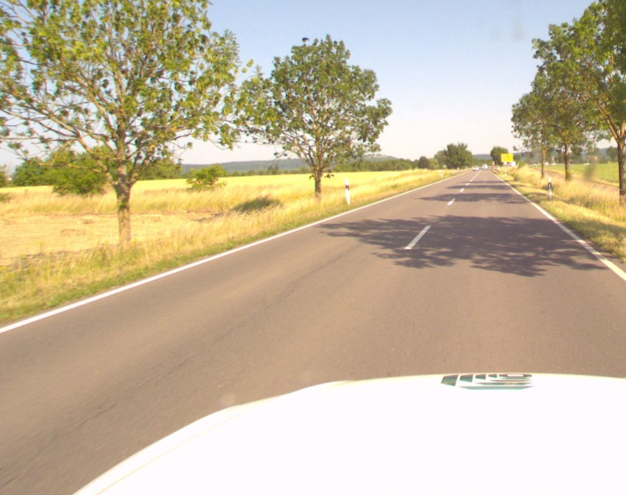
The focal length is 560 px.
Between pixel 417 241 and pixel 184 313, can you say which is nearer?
pixel 184 313

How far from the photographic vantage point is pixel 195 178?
179ft

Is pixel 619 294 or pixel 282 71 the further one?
pixel 282 71

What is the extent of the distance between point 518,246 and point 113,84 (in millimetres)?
10865

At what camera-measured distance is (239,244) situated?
1269 cm

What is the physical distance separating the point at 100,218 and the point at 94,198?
8.96m

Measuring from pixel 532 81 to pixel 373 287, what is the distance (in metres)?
28.9

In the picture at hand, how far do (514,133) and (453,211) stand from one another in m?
31.5

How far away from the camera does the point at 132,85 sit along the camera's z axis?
13.8m

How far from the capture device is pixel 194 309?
6.83 metres

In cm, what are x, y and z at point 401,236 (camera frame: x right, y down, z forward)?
(201, -22, 1257)

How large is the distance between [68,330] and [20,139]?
25.8 ft

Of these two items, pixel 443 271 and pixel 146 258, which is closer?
pixel 443 271

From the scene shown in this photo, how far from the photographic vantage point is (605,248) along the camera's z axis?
355 inches

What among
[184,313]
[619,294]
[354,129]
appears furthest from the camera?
[354,129]

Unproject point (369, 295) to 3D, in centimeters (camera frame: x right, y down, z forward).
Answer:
(71, 57, 682)

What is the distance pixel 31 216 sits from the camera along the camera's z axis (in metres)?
47.5

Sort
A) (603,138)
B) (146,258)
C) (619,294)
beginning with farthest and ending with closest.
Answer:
(603,138) → (146,258) → (619,294)

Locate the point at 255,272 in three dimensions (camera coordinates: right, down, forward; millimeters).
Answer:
(-725, 339, 8988)

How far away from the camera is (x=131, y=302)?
7.65 metres

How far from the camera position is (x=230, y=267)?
9710mm

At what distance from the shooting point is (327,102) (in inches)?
1069

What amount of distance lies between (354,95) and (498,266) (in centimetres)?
1960
